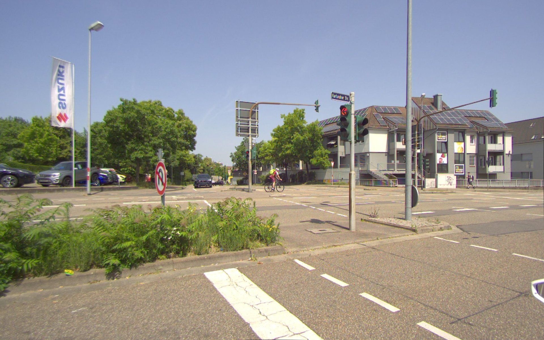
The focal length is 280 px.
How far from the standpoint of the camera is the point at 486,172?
1696 inches

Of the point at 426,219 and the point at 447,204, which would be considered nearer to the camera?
the point at 426,219

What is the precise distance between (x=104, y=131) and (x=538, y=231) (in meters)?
27.2

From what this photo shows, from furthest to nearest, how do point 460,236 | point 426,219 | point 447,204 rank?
point 447,204 > point 426,219 > point 460,236

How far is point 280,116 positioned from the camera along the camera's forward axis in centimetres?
4841

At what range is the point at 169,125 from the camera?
25.2 m

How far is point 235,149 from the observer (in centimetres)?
6623

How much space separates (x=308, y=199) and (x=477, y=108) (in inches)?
1863

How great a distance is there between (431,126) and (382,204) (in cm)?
3170

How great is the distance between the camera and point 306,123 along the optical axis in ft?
139

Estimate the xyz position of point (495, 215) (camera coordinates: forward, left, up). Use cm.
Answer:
(1020, -808, -153)

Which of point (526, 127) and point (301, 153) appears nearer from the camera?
point (301, 153)

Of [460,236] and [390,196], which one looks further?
[390,196]

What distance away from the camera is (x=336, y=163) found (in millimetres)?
42906

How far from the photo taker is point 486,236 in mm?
6941

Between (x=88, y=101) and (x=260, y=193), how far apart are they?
38.8 feet

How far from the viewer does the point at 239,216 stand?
582cm

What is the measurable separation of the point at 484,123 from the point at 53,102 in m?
51.6

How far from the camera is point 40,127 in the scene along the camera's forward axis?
34184mm

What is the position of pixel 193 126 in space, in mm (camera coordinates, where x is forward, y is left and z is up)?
(61540, 17821, 9679)

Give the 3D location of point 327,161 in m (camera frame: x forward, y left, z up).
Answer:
(39.63, -7.67, 1.50)

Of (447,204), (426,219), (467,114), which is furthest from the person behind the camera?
(467,114)

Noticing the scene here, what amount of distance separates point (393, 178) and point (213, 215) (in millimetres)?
33170
